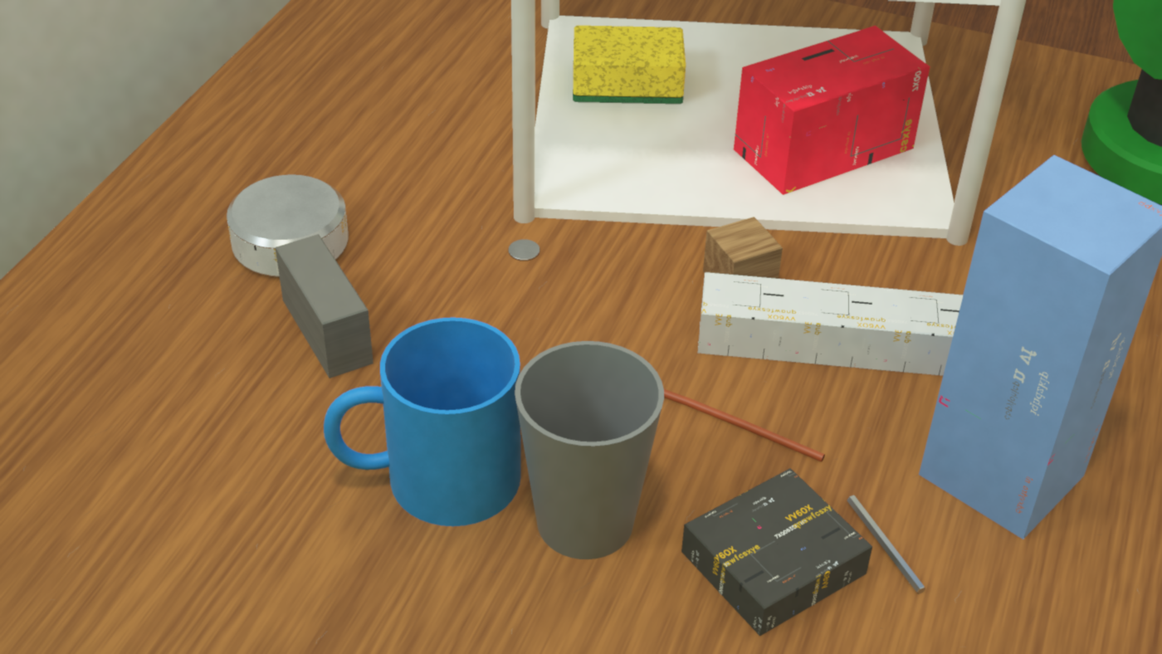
A string stretched from the box at pixel x=829, y=108 to the can at pixel x=284, y=219 would measure 16 in.
As the crow flies, the cup at pixel x=588, y=474 to the spot at pixel x=602, y=117 is 18 in.
A straight line from the spot at pixel x=928, y=271 to the spot at pixel x=365, y=382 would be 16 in long.
Between the box at pixel x=829, y=108 and the spot at pixel x=528, y=479, the one that lies farther from the camera is the box at pixel x=829, y=108.
The z-distance from the camera to the cup at pixel x=588, y=474 is 34 in.
